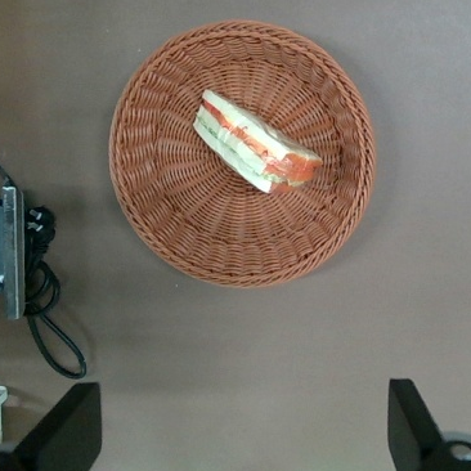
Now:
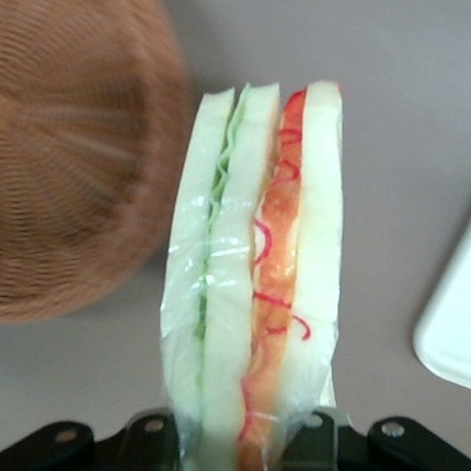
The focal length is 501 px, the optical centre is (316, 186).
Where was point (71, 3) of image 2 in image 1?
[271, 77]
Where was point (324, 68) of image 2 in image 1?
[425, 54]
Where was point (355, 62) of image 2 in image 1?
[442, 42]
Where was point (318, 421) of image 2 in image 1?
on the gripper
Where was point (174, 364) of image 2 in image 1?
moved
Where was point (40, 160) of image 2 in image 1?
hidden
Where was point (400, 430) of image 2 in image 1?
on the gripper
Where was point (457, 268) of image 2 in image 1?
out of view
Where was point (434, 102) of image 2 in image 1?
out of view
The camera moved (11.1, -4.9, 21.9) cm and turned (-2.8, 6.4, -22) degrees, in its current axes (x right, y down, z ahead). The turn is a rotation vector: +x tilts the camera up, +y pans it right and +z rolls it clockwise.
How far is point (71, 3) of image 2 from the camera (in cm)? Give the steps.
In image 1: (271, 77)
Lens distortion: small
With the camera's turn undone = (271, 77) rotated by (2.8, -6.4, 22) degrees = (265, 30)
Parallax in x = 265 - 71 = 194 px
Pixels from centre = 265 - 316 = -51 px
Depth = (focal length × move right - pixels from centre × move ahead) / parallax = (501 × 11.1 - (-51) × 21.9) / 194 = (5561.1 - (-1116.9)) / 194 = 6678 / 194 = 34.4 cm
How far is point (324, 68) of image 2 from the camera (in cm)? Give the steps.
In image 1: (425, 54)
Lens distortion: small
With the camera's turn undone = (425, 54) rotated by (2.8, -6.4, 22) degrees = (415, 71)
Parallax in x = 415 - 324 = 91 px
Pixels from centre = 415 - 316 = 99 px
Depth = (focal length × move right - pixels from centre × move ahead) / parallax = (501 × 11.1 - 99 × 21.9) / 91 = (5561.1 - 2168.1) / 91 = 3393 / 91 = 37.3 cm
